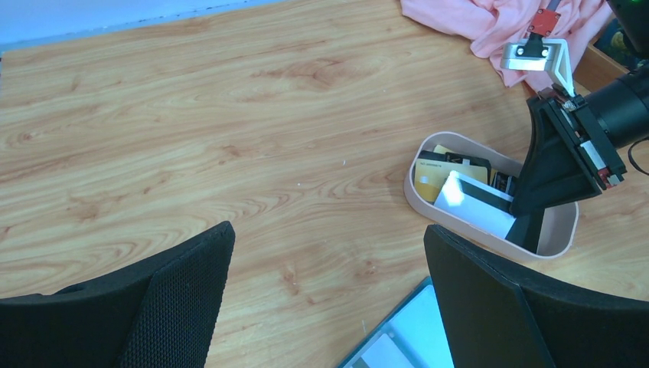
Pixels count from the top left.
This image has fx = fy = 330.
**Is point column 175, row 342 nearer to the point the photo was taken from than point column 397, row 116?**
yes

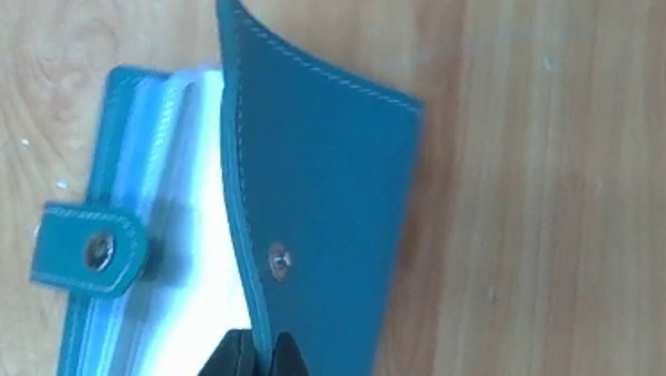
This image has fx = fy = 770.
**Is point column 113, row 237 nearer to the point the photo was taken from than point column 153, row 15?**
yes

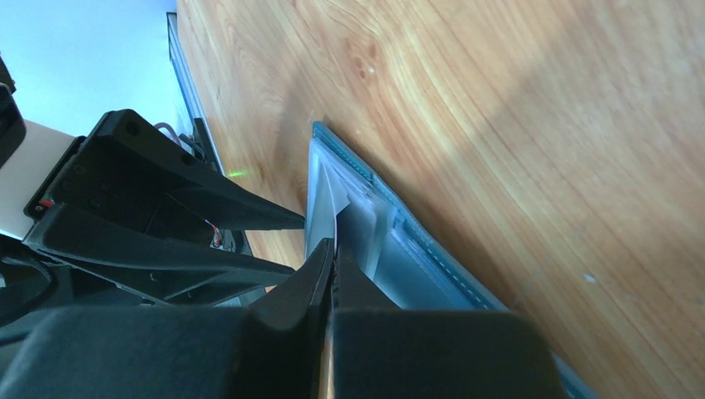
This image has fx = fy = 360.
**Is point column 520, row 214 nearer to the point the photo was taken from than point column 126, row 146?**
yes

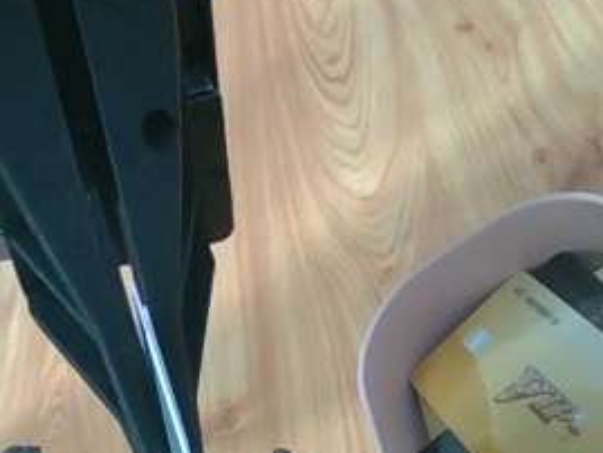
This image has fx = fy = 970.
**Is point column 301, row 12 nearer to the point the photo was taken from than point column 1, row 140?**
no

